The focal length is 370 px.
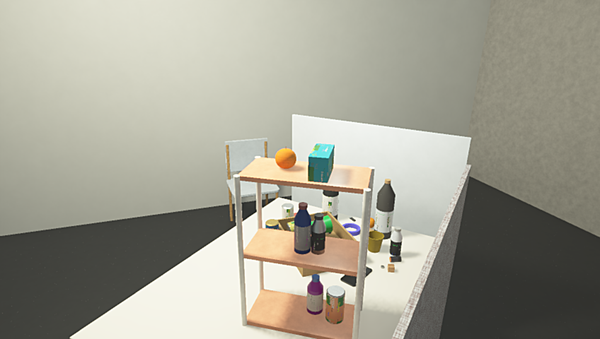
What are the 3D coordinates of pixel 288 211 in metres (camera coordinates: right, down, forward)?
(-0.061, 0.220, 1.930)

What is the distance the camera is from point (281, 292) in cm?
145.9

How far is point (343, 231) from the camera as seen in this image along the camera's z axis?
1.824 m

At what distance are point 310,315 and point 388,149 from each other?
1.072 m

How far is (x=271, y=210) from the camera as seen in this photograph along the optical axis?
2167 millimetres

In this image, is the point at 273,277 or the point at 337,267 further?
the point at 273,277

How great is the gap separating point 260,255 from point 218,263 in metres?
0.528

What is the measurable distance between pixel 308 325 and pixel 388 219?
74.0 cm

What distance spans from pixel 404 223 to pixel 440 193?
0.289 meters

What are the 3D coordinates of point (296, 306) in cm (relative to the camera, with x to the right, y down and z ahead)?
(-1.2, 51.5, 138.9)

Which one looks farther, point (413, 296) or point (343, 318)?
point (343, 318)

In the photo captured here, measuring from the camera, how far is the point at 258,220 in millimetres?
1364

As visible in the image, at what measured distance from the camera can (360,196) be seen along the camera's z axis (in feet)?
7.377

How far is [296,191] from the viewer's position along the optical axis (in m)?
2.480

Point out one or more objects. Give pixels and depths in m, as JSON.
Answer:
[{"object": "bottle", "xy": [318, 234], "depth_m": 1.193}, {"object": "box", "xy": [320, 163], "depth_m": 1.055}]

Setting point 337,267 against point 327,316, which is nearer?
point 337,267

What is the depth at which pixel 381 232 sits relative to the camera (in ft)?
6.106

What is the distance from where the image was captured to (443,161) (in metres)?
1.938
